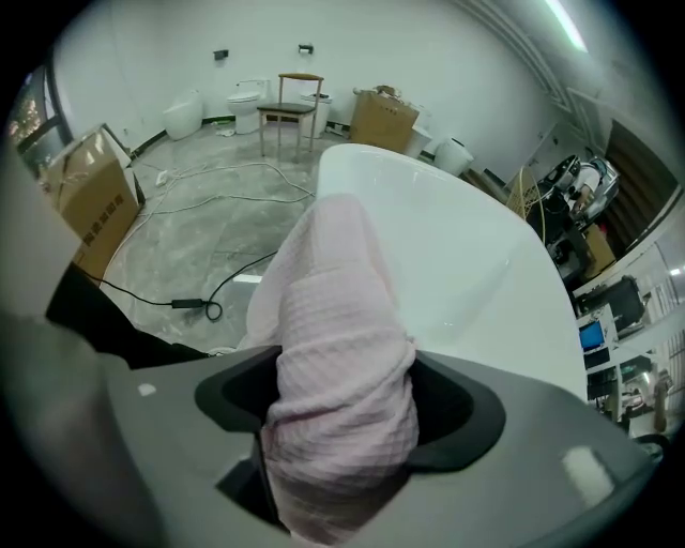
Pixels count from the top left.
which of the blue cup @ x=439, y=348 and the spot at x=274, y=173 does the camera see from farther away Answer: I don't see any blue cup in this image.
